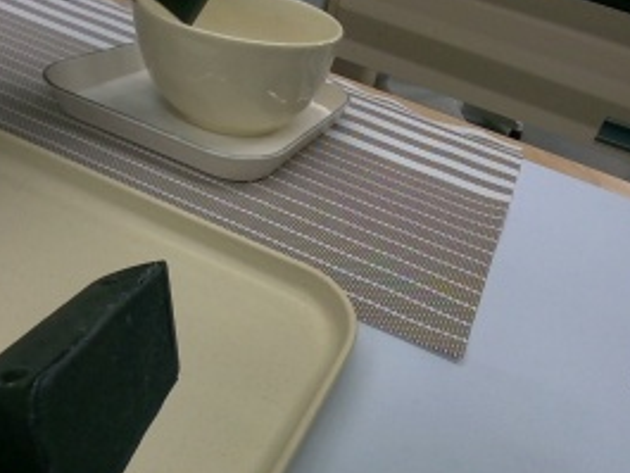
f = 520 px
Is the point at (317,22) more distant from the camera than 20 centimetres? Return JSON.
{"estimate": true}
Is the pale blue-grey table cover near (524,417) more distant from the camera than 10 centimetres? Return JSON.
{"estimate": true}
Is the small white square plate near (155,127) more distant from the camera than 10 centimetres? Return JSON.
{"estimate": true}
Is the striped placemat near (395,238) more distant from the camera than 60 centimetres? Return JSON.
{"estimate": false}
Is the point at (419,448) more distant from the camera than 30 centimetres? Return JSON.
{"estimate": false}
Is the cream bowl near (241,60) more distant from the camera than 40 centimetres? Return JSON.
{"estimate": false}
